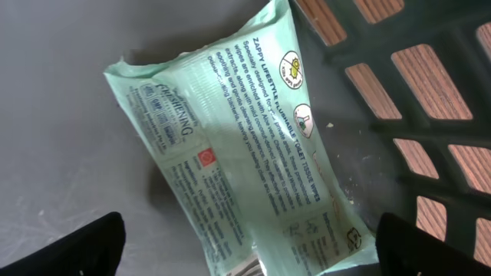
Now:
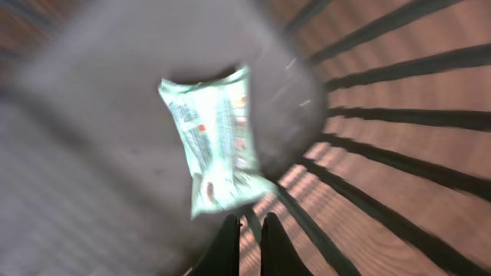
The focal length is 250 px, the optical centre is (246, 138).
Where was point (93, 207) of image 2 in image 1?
out of view
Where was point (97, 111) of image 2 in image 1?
out of view
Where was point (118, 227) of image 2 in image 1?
out of view
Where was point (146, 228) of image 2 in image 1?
out of view
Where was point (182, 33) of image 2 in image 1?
[100, 61]
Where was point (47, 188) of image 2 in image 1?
out of view
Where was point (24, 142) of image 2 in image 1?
out of view
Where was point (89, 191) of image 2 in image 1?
out of view
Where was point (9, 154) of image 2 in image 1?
out of view
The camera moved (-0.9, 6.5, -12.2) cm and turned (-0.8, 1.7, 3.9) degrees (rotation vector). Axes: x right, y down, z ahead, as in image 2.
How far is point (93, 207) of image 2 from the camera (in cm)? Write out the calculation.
In image 1: out of view, so can't triangulate
Depth ≈ 23.6 cm
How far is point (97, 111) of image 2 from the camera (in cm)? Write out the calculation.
In image 1: out of view, so can't triangulate
Depth ≈ 22.4 cm
